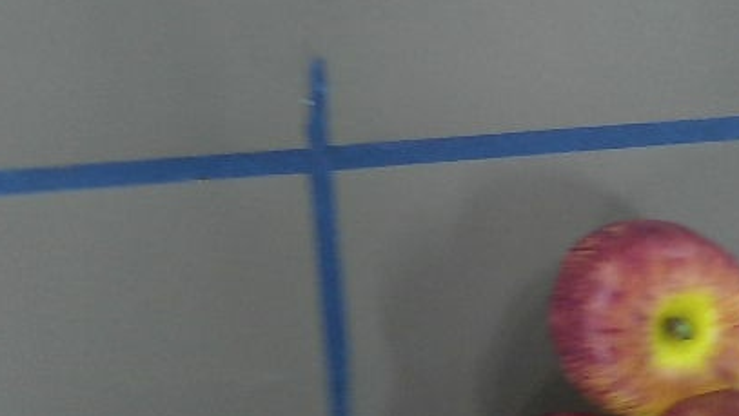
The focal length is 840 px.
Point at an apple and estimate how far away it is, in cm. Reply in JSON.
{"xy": [654, 311], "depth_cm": 27.0}
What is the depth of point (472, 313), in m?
0.33
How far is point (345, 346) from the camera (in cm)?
32.0
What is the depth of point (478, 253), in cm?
32.8
